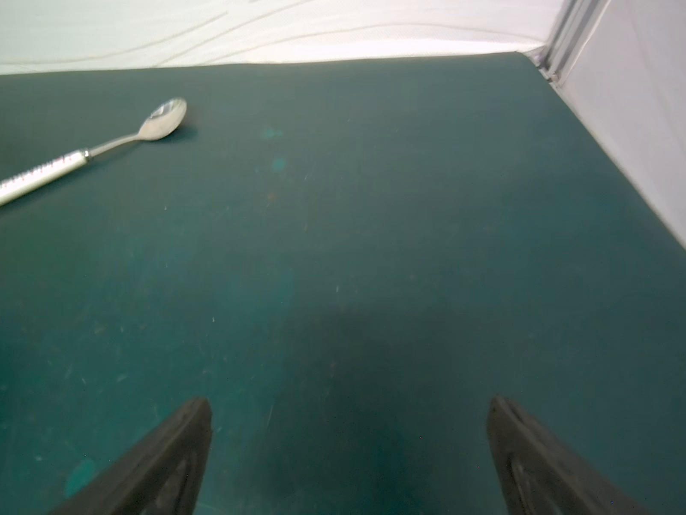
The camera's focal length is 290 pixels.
please estimate depth for point 268,166
I need it in cm. Number only. -> 26.7
Estimate the camera's range to point 193,246. I need it in cm. Number only. -> 21.9
Work out how far point 261,228 is from the camera's viewpoint. I need it in cm. Number only. -> 22.9
